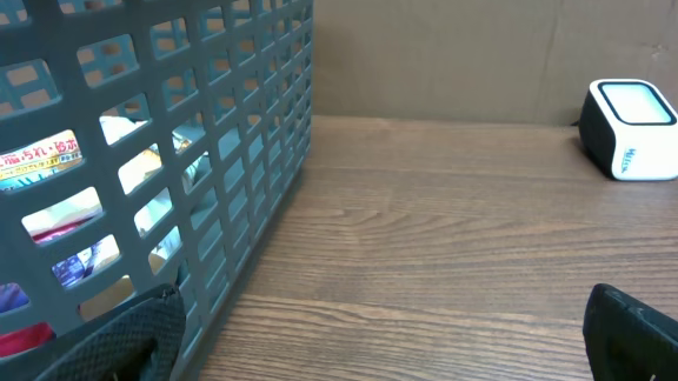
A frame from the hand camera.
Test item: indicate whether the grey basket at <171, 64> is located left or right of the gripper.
left
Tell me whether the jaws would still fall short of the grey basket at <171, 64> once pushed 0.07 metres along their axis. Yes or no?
yes
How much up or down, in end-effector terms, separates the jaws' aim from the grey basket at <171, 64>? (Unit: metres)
up 0.042 metres
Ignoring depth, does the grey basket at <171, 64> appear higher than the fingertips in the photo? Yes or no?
yes
